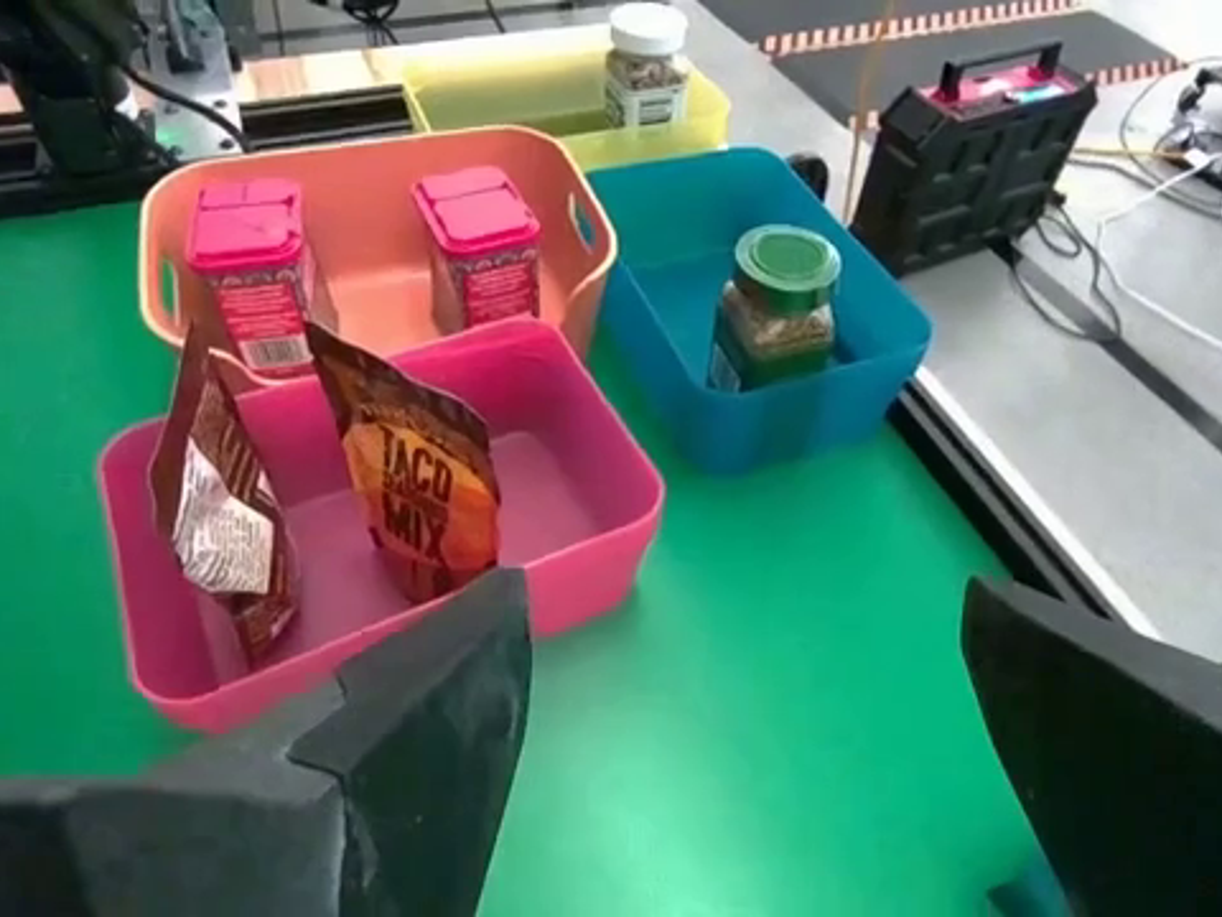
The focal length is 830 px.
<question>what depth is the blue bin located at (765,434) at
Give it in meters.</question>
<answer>0.390 meters.</answer>
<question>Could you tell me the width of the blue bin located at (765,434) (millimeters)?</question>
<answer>206 millimeters.</answer>
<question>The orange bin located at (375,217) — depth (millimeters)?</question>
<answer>461 millimeters.</answer>
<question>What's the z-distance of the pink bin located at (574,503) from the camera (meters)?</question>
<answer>0.389 meters.</answer>
